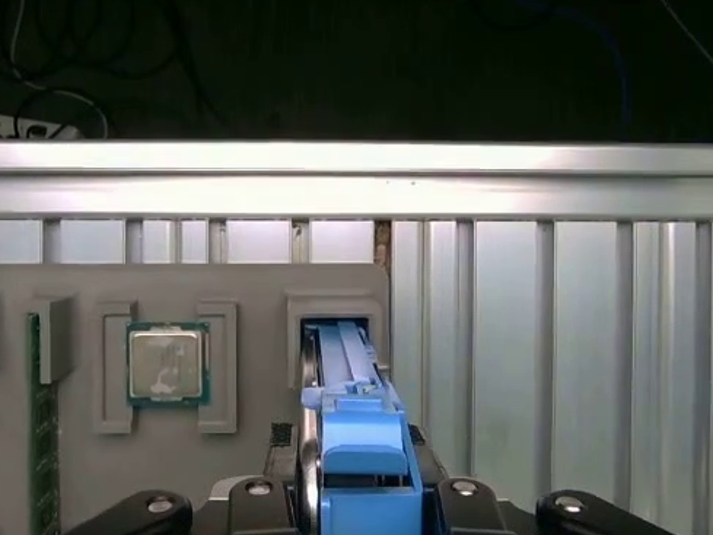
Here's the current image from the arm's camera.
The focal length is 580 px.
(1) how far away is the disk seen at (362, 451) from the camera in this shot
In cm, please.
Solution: 11.9
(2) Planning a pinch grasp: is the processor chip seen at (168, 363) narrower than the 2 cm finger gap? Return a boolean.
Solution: False
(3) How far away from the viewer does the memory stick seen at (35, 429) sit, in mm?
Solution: 248
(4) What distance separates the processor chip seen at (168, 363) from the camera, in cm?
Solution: 25.6
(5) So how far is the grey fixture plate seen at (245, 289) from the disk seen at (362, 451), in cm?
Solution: 15.7
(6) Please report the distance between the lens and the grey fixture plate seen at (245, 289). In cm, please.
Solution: 26.9
